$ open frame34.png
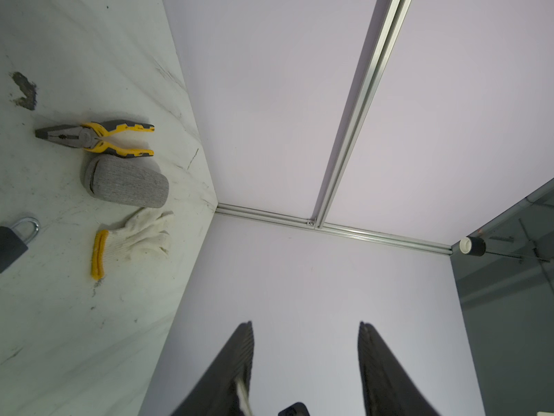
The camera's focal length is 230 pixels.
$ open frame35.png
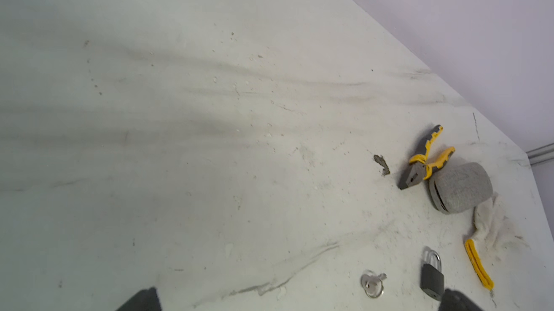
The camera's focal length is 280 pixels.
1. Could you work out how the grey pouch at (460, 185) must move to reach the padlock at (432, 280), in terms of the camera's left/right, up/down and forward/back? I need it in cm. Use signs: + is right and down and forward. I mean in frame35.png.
[-7.0, 9.4, -6.8]
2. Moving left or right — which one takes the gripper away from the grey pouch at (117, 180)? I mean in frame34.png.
right
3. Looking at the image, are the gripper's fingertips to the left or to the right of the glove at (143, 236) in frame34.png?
right
